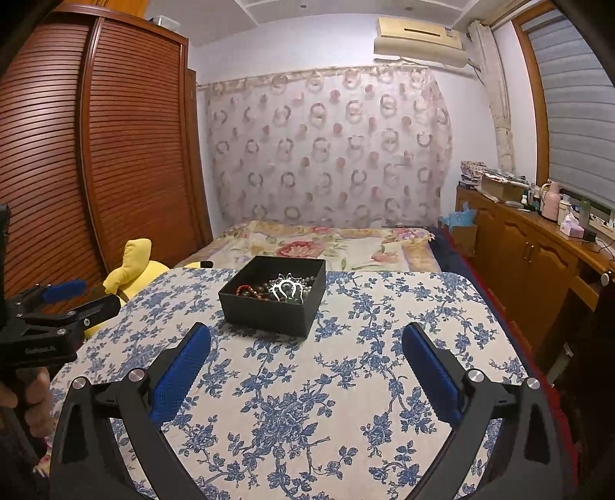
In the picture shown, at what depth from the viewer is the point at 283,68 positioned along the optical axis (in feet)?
5.495

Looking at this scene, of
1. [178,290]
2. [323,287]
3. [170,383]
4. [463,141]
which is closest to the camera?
[170,383]

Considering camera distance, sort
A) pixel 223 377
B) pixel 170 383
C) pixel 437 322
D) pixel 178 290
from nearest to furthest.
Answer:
pixel 170 383 → pixel 223 377 → pixel 437 322 → pixel 178 290

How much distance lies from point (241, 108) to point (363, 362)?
2349 millimetres

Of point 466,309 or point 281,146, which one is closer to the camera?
point 466,309

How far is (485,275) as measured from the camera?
141.0 cm

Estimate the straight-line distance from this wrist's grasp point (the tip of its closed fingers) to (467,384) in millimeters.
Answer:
89

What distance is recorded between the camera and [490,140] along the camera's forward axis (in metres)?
1.550

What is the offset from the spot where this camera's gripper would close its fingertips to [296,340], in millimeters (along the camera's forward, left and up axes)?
(175, 15, -72)

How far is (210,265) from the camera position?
2.814 feet

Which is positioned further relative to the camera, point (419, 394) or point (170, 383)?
point (419, 394)

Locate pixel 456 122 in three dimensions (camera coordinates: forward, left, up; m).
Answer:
(1.591, -1.390, 1.271)

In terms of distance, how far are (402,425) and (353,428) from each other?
0.160ft

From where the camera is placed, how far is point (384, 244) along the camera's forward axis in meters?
1.269

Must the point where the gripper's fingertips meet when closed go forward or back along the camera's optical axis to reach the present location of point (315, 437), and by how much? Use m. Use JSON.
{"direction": "forward", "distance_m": 0.049}

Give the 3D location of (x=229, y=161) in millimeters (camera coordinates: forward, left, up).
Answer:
(2114, 759, 968)

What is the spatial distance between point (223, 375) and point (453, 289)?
1.298 ft

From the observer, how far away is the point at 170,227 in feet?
3.714

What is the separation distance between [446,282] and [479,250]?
156.2 cm

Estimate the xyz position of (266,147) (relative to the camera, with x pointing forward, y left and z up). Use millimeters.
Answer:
(2016, 369, 1046)

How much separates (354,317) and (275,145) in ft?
6.699

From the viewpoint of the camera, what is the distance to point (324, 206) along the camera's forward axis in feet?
7.134

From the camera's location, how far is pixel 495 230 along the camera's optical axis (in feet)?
4.141

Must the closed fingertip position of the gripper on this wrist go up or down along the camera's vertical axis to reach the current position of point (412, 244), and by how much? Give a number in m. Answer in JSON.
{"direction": "up", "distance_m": 0.118}

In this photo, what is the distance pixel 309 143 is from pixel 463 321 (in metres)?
2.021

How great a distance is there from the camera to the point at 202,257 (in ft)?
3.792

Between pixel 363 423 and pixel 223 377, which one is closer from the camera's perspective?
pixel 363 423
